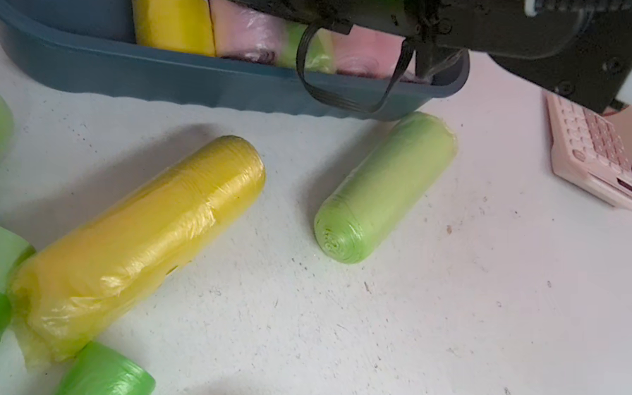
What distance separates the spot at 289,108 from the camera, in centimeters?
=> about 37.1 cm
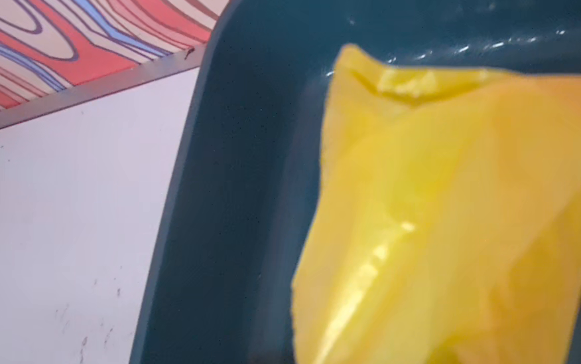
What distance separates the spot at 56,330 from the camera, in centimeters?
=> about 38.9 cm
